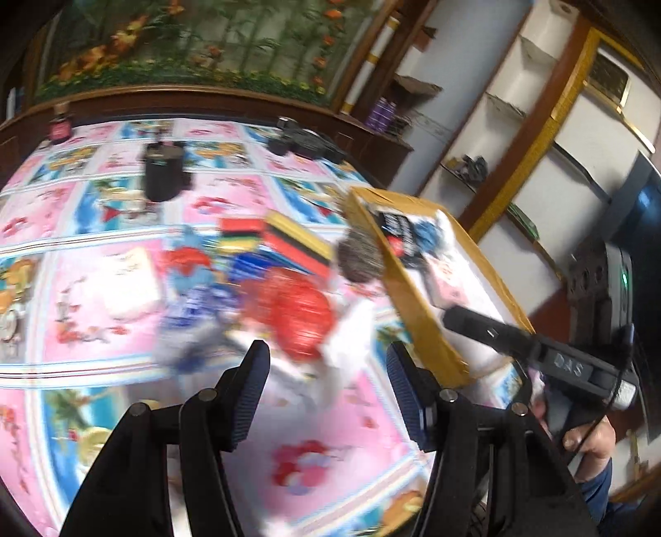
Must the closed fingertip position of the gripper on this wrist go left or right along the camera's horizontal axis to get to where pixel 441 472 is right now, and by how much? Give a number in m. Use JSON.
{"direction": "right", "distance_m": 0.028}

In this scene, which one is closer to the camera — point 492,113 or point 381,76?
point 492,113

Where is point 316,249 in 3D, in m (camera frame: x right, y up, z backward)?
(-0.012, 0.031, -0.261)

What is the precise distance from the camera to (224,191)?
0.309 meters

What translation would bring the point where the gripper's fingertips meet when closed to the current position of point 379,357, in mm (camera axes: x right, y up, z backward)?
(49, -39, -100)

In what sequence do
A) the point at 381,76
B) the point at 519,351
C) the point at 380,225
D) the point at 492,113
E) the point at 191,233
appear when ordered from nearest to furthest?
the point at 519,351 < the point at 191,233 < the point at 380,225 < the point at 492,113 < the point at 381,76

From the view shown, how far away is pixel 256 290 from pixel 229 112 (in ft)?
4.056

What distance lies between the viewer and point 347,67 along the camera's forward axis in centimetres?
107.5

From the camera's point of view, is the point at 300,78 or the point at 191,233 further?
the point at 300,78

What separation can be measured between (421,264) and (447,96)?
1.605 meters

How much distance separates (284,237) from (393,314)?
146mm

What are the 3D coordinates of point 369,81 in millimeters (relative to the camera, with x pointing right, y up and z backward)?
(265, 1272, -1254)

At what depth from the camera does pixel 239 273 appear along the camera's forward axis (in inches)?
7.35

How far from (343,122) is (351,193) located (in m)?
1.211

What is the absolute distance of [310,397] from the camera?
0.177 meters

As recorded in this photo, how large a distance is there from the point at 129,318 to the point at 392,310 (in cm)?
26.2

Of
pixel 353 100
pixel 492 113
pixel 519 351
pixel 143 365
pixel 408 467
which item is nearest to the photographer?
pixel 519 351

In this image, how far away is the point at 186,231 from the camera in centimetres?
20.3

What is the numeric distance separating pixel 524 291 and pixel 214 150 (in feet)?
4.655

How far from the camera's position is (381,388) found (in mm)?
207

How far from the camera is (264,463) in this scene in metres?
0.131

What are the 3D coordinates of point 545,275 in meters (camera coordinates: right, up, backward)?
(1.090, 0.022, -0.936)

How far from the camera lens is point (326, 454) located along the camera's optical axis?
15.1cm

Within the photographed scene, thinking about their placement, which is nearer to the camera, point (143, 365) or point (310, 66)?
point (143, 365)

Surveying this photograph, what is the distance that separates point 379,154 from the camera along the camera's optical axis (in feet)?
4.747

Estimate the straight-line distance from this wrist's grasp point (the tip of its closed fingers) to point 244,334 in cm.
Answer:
6.8

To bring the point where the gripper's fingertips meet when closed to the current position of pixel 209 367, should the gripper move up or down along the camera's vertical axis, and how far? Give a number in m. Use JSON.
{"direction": "down", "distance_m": 0.029}
